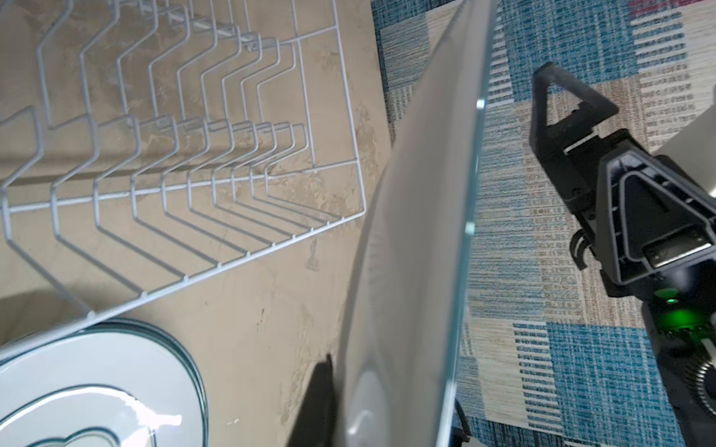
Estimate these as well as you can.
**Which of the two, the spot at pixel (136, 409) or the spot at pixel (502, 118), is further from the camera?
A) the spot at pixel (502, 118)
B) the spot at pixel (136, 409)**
A)

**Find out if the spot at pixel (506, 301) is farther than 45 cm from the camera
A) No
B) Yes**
B)

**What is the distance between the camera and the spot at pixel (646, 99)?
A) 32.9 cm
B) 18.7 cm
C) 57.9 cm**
C)

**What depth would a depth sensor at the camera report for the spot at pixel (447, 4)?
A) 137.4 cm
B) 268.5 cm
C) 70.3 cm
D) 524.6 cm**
C)

